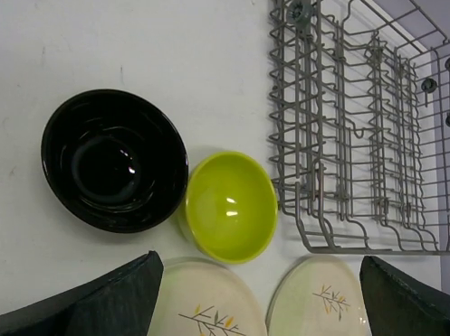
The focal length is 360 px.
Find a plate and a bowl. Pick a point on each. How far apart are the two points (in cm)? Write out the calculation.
Plate: pixel (317, 316), depth ≈ 50.2 cm
Bowl: pixel (114, 157), depth ≈ 31.4 cm
Difference across the image ≈ 28.1 cm
Depth difference = 50.2 − 31.4 = 18.8 cm
Straight-line distance = √(difference across the image² + depth difference²) = √(28.1² + 18.8²) = 33.8 cm
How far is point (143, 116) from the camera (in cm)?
30.0
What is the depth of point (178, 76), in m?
0.38
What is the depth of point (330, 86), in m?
0.56
